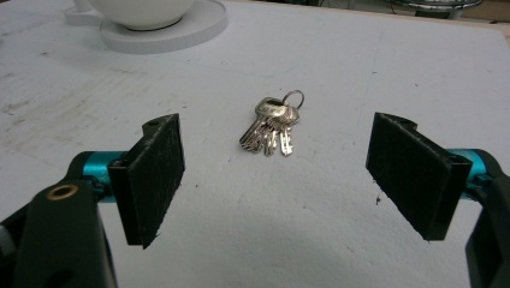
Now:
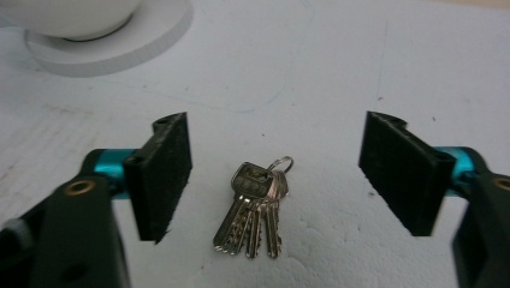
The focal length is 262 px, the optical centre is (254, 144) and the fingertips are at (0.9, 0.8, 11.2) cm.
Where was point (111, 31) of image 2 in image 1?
[164, 26]
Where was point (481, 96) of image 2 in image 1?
[455, 74]
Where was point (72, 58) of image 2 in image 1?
[133, 39]
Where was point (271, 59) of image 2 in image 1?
[289, 48]
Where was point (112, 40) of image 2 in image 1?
[165, 31]
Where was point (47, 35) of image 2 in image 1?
[116, 22]
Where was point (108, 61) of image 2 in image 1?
[162, 42]
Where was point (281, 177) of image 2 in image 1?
[293, 110]
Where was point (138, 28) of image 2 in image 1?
[185, 25]
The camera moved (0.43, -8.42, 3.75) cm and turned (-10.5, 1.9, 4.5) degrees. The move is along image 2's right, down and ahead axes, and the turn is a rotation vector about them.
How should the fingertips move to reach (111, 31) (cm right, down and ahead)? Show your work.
In image 1: (164, 26)
Lens distortion: small
Without the rotation = (164, 26) rotated by (10.5, -1.9, -4.5) degrees = (132, -31)
Disparity in y = -31 - 31 = -62 px
Pixels from centre = -31 - 144 = -175 px
Depth = (focal length · move down - pixels from centre · move ahead) / disparity = (262 · (-8.42) - (-175) · 3.75) / (-62) = (-2206.04 - (-656.25)) / (-62) = -1549.79 / (-62) = 25.0 cm
Right of the camera ≈ -13.8 cm
Down from the camera ≈ -10.9 cm
Offset = (right, down, depth) - fingertips = (-13.8, -10.9, 25.0) - (0.9, 0.8, 11.2) = (-14.7, -11.7, 13.8) cm
Between the fingers? no
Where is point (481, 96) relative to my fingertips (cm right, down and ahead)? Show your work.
In image 1: (455, 74)
Lens distortion: small
Without the rotation = (455, 74) rotated by (10.5, -1.9, -4.5) degrees = (448, 5)
Disparity in y = 5 - 96 = -91 px
Pixels from centre = 5 - 144 = -139 px
Depth = (focal length · move down - pixels from centre · move ahead) / disparity = (262 · (-8.42) - (-139) · 3.75) / (-91) = (-2206.04 - (-521.25)) / (-91) = -1684.79 / (-91) = 18.5 cm
Right of the camera ≈ 16.2 cm
Down from the camera ≈ -3.4 cm
Offset = (right, down, depth) - fingertips = (16.2, -3.4, 18.5) - (0.9, 0.8, 11.2) = (15.3, -4.2, 7.3) cm
Between the fingers? no
